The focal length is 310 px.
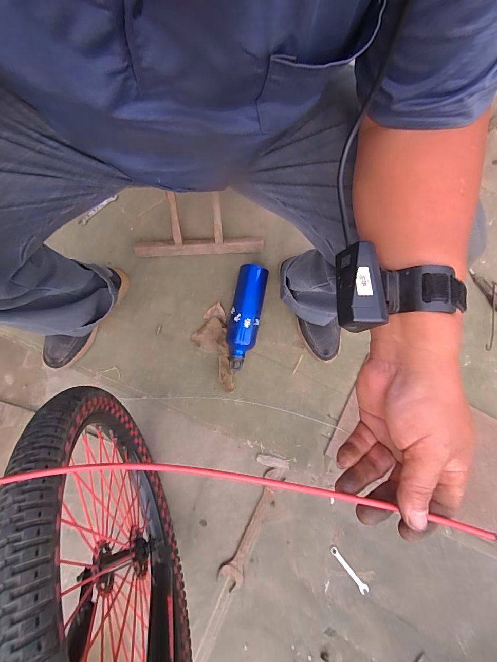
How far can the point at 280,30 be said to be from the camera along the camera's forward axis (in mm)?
168

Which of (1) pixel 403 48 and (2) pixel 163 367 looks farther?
(2) pixel 163 367

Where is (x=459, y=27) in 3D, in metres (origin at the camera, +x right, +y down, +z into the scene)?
(0.123, -0.178, 0.175)

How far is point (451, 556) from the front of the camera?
0.711 m

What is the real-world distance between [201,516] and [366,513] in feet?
1.857

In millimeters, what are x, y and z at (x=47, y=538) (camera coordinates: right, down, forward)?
(-173, 177, 275)

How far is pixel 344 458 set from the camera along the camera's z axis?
265 mm

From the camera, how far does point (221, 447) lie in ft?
2.386

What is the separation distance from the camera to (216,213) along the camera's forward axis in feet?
2.304

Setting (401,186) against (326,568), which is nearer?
(401,186)

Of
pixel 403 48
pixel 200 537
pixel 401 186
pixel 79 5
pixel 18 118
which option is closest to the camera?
pixel 79 5

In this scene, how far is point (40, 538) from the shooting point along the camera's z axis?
0.892 ft

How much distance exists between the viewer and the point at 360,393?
276 mm

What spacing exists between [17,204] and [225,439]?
0.591m

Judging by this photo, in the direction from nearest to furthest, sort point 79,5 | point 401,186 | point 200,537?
point 79,5
point 401,186
point 200,537

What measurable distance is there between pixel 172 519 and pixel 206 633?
22.3 centimetres

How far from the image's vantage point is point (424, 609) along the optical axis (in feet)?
2.278

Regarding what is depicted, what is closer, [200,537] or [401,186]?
[401,186]

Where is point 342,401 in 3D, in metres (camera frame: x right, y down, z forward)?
(0.222, 0.165, 0.752)

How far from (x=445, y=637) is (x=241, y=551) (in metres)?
0.453

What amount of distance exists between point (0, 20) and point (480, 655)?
1.157m

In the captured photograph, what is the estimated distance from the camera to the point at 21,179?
0.334 meters

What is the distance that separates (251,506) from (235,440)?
0.471 ft
